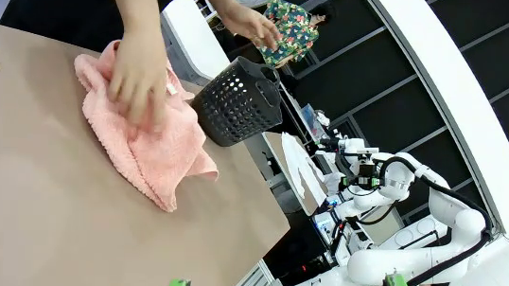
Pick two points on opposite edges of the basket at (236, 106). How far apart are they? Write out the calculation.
Physical size ≈ 21.1 cm
Edges: (225, 69), (254, 134)
Size in the image = √((254 - 225)² + (134 - 69)²) = 71 px
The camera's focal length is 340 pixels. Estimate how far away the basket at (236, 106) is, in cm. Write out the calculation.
Depth = focal length × physical size / size in the image = 340 × 21.1 / 71 = 101.0 cm
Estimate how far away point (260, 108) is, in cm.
93.1
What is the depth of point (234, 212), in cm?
87.9
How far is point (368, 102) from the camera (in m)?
4.708
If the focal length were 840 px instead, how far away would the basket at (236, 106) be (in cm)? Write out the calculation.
Depth = focal length × physical size / size in the image = 840 × 21.1 / 71 = 249.6 cm
